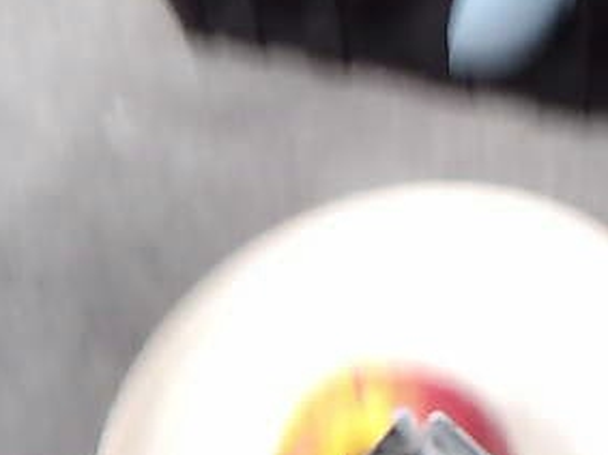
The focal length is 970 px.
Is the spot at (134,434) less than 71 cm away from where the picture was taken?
yes

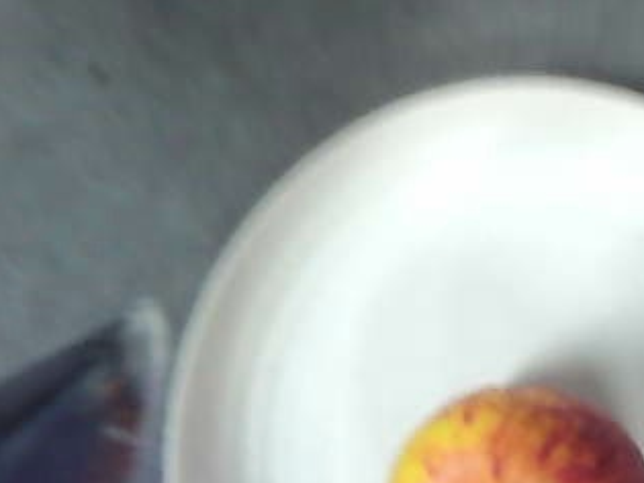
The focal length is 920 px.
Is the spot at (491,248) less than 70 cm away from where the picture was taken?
yes

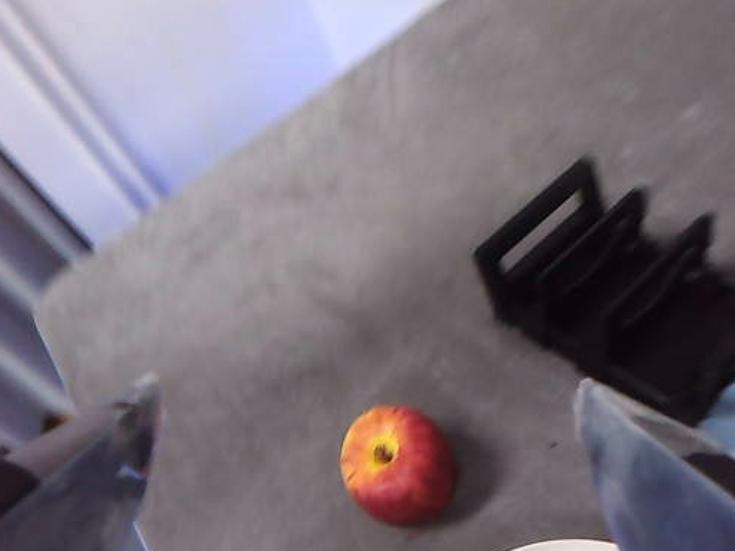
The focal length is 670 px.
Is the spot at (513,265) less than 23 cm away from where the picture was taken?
no

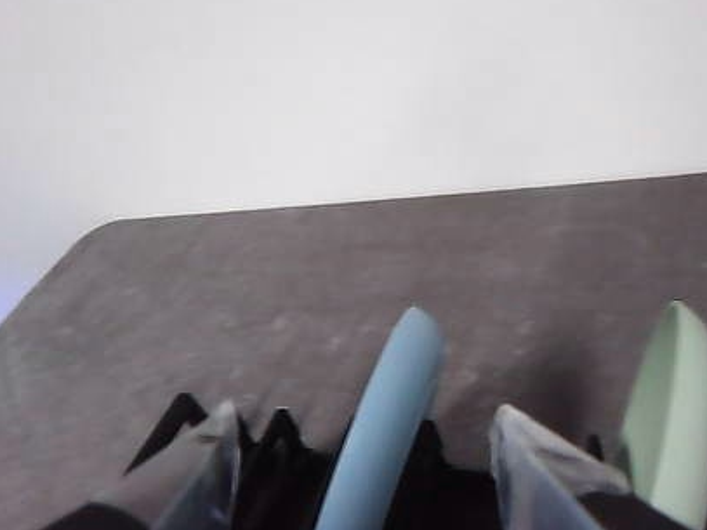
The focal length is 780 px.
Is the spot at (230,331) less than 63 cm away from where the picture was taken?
no

